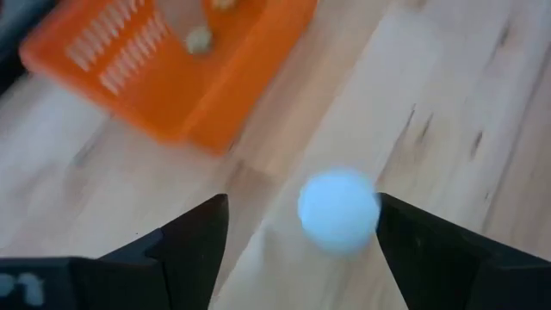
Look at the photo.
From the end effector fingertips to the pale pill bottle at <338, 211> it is 2.4 centimetres.
